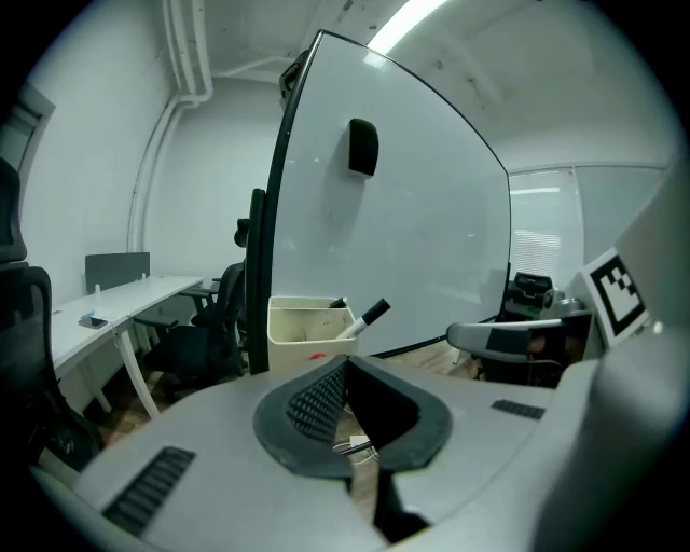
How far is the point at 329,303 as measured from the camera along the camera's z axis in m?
0.286

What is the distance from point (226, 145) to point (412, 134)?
211.9cm

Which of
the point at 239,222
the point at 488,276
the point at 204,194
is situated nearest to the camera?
the point at 239,222

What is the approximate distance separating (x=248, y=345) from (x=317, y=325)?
0.129m

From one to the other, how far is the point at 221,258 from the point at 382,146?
187.7 centimetres

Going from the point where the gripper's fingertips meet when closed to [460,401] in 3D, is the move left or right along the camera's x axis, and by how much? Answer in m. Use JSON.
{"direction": "right", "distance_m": 0.037}

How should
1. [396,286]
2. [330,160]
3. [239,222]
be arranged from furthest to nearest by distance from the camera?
[396,286]
[330,160]
[239,222]

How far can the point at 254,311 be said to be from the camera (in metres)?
0.236

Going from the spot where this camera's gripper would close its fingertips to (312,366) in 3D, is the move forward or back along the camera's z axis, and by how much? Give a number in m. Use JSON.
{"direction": "back", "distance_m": 0.025}

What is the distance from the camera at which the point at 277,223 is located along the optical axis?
239 millimetres

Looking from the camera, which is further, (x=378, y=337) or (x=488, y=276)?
(x=488, y=276)

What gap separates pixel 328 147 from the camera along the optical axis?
248 millimetres

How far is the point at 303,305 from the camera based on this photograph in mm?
264

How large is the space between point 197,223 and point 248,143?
3.503ft

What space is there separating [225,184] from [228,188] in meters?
0.046

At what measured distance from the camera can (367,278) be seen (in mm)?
316

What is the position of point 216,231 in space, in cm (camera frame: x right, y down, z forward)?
(-137.1, -48.0, 144.4)

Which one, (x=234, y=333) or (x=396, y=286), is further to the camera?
(x=234, y=333)

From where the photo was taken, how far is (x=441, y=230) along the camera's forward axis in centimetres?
39.3

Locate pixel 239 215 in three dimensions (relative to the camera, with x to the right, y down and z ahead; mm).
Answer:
(-1134, -662, 1528)

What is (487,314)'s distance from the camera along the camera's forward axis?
63.7 cm

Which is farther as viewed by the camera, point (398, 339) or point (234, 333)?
point (234, 333)

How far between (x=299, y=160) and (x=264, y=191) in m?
0.082

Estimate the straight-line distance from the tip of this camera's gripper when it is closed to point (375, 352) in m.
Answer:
0.279

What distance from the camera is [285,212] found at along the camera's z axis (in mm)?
241

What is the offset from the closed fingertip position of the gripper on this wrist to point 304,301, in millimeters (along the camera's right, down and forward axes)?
(-75, -11, 157)

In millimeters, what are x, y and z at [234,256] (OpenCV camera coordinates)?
(-1204, -219, 1578)
